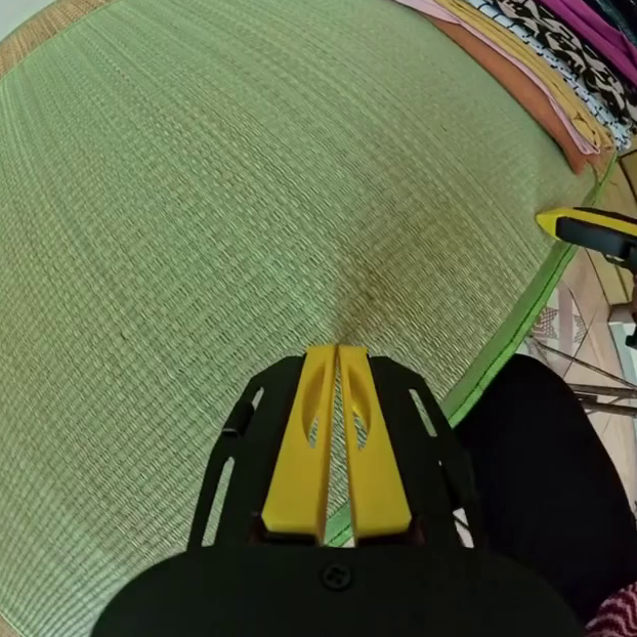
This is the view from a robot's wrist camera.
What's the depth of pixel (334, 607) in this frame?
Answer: 1.4 inches
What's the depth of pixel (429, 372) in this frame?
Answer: 6.9 inches
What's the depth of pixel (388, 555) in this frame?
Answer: 1.7 inches
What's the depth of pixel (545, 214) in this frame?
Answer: 8.1 inches
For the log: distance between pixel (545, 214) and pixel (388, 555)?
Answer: 11.5 inches
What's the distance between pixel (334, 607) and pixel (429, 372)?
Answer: 6.3 inches
